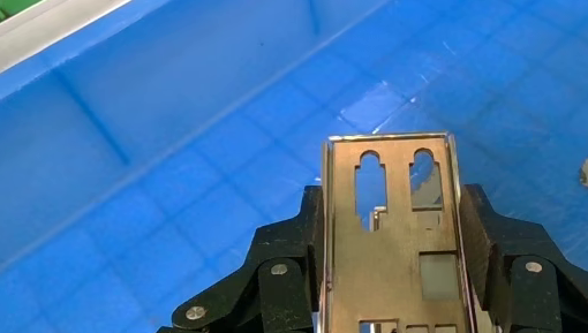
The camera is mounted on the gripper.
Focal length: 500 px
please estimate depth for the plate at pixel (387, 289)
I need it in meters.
0.148

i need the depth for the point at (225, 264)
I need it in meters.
0.231

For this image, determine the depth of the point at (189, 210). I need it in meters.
0.253

